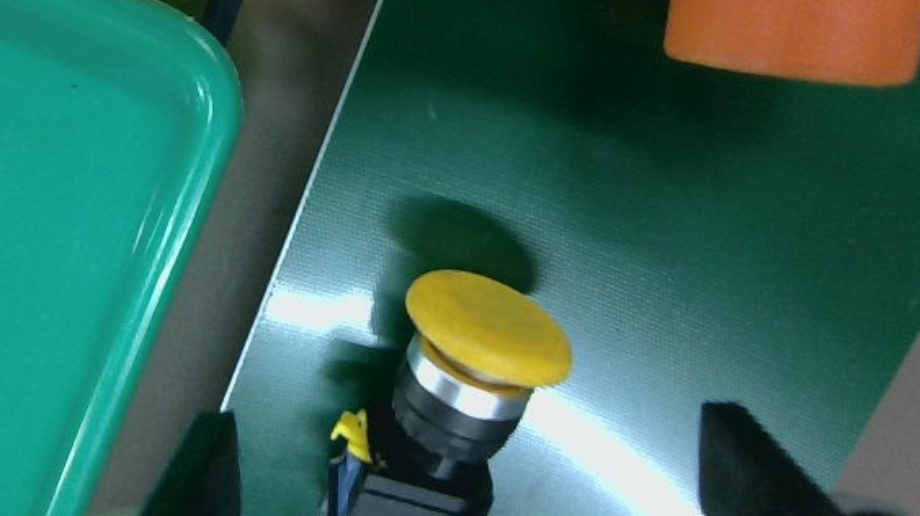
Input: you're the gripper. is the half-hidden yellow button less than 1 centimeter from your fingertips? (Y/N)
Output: N
